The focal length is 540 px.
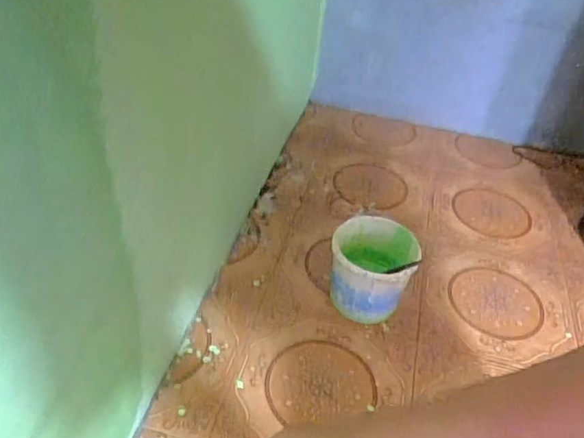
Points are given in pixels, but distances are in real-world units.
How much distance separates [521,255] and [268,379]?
2.872 feet

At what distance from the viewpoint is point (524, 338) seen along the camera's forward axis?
55.09 inches

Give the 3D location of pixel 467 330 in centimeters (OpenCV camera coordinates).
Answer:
(45.8, 29.1, 141.5)

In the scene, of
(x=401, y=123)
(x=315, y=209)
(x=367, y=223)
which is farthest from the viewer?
(x=401, y=123)

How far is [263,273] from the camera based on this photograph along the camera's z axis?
1452 millimetres

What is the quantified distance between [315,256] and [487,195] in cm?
71.1

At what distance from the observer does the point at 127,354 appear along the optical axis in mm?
1100

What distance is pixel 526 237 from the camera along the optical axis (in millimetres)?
1682

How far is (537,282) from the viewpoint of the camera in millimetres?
1546

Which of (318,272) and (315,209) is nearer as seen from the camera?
(318,272)

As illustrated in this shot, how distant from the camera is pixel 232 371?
4.070ft

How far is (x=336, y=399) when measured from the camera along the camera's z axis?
1.21m

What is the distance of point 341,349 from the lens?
4.331ft

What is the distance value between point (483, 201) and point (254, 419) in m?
1.10

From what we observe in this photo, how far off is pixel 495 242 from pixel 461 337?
383 mm

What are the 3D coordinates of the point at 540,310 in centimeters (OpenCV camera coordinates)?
(67.1, 24.7, 147.2)

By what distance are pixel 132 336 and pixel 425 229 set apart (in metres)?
1.16

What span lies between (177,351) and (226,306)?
17.3 cm

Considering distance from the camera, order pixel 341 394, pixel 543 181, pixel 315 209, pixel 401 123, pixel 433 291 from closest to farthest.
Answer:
pixel 341 394, pixel 433 291, pixel 315 209, pixel 543 181, pixel 401 123

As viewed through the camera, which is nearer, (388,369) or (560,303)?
(388,369)

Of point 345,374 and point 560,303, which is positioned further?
point 560,303

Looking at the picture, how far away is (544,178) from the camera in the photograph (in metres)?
1.95

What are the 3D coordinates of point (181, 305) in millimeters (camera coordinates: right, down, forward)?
(-268, 210, 1312)
